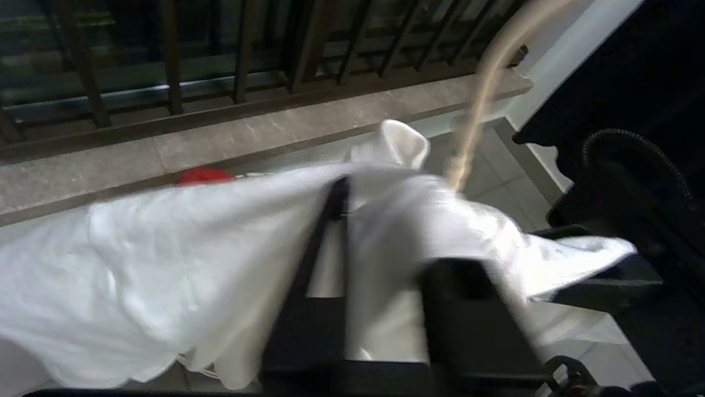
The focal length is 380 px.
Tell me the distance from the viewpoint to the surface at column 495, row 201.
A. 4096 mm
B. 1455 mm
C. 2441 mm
B.
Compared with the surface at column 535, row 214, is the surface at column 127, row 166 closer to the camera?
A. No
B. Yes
B.
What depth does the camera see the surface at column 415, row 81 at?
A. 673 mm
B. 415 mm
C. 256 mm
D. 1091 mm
D.
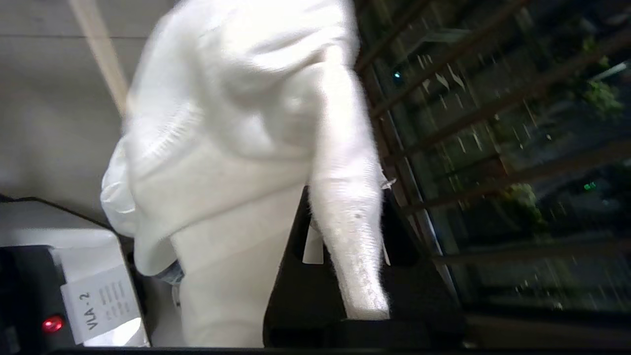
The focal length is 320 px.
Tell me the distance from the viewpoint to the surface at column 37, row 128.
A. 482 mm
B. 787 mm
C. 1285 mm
B.
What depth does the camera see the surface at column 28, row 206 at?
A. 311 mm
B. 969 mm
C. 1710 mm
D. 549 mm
D.
